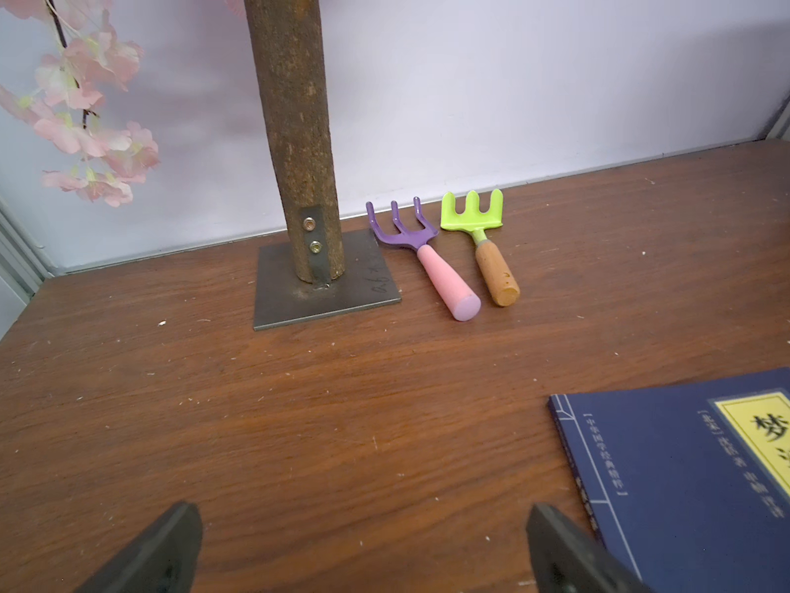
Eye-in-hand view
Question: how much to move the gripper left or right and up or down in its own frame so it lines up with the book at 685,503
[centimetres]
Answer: Right by 17.5 centimetres, down by 8.0 centimetres.

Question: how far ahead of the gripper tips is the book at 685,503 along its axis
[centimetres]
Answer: ~5.5 centimetres.

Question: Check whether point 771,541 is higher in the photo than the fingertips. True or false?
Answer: False.

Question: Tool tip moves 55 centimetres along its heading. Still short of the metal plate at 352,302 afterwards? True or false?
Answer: False.

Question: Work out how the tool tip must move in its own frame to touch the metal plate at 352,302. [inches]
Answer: Left by 0.4 inches, down by 1.9 inches, forward by 8.9 inches.

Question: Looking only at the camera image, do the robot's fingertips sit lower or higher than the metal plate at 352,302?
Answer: Lower.

